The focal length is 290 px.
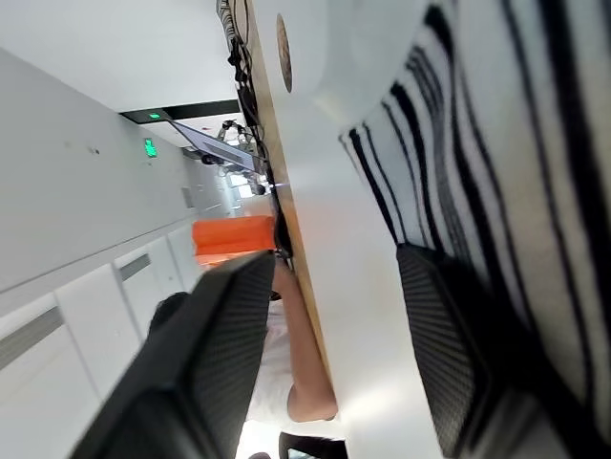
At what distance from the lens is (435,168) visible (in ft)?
0.26

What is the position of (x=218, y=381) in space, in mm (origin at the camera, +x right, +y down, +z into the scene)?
(-21, 29, 62)

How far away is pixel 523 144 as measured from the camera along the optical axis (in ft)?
0.18

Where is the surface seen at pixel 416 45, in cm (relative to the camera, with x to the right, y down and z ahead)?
(2.6, -5.2, 7.5)

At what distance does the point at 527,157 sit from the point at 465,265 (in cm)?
2.9

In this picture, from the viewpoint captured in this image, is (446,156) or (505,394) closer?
(505,394)

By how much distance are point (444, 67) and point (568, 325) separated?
0.06 m

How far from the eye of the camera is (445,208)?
0.257ft

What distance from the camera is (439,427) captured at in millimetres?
74

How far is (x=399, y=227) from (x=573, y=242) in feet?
0.18

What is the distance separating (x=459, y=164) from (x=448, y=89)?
0.02m

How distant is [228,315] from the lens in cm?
6.5

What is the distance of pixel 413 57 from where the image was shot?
78mm

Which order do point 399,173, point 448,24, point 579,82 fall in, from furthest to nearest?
point 399,173, point 448,24, point 579,82

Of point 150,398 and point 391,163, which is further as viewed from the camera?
point 391,163

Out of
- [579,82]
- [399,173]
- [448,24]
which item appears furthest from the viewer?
[399,173]

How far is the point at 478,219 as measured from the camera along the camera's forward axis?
6.8cm

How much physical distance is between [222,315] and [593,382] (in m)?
0.07

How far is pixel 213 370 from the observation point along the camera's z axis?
2.37 inches

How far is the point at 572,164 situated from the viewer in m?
0.05

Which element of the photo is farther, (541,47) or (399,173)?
(399,173)

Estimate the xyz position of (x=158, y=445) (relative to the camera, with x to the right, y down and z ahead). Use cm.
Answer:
(-2.8, 3.6, 5.1)
